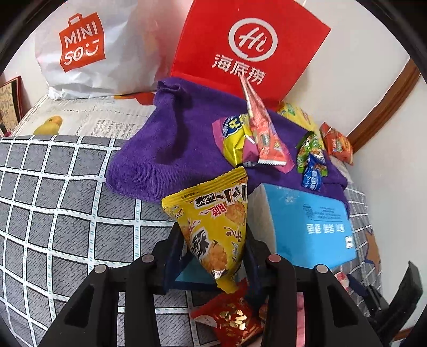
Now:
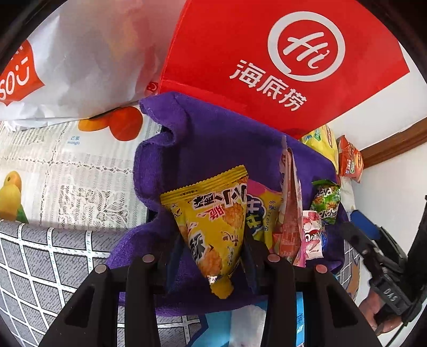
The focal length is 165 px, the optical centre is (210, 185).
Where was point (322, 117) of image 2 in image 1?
[280, 86]
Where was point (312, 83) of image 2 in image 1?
[264, 61]
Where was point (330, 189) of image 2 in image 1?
[308, 138]
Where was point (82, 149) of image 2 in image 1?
[117, 105]
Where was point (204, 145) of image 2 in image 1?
[200, 110]
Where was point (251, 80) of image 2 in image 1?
[225, 66]
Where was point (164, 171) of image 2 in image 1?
[174, 104]
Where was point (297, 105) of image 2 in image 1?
[260, 79]
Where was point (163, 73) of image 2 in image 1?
[173, 65]
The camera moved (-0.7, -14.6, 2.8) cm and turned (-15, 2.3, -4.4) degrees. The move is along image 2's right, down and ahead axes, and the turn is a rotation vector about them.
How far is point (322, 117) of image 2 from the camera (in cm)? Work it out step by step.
In image 1: (280, 86)
Lens distortion: too large to triangulate
Depth by eye: about 17.4 cm
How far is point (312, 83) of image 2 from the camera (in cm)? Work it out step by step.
In image 1: (264, 61)
Lens distortion: too large to triangulate
Depth by eye: about 12.8 cm
